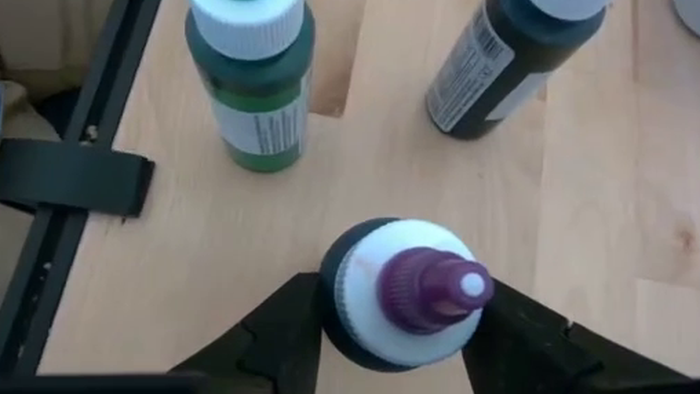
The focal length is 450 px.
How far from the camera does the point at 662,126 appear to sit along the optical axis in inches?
8.73

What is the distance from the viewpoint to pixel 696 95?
0.229m

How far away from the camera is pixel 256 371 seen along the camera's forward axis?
6.0 centimetres

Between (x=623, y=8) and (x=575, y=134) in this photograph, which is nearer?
(x=575, y=134)

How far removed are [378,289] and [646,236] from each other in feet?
0.584

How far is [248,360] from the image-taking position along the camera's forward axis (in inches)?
2.46

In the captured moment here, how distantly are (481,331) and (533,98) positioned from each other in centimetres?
16.1

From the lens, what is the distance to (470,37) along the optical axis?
0.507 ft

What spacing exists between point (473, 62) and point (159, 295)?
143 mm

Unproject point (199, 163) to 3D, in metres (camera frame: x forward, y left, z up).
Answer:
(0.186, 0.062, 0.014)

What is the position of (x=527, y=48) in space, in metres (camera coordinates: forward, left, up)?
(0.136, -0.053, 0.044)

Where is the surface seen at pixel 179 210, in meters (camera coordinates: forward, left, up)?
(0.180, 0.068, -0.005)

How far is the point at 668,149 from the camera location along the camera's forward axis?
0.717 ft

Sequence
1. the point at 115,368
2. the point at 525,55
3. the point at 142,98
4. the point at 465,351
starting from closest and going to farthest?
the point at 465,351
the point at 525,55
the point at 115,368
the point at 142,98

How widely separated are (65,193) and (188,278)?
5.5 cm

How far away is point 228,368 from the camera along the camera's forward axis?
60 millimetres

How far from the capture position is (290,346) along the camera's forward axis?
0.069m

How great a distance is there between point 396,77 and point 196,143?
94 mm

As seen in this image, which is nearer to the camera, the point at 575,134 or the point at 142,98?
the point at 142,98

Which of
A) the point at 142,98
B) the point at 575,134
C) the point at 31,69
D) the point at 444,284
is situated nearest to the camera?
the point at 444,284

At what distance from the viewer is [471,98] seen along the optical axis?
169mm

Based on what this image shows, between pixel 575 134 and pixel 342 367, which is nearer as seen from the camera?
pixel 342 367

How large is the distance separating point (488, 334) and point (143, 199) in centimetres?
14.4
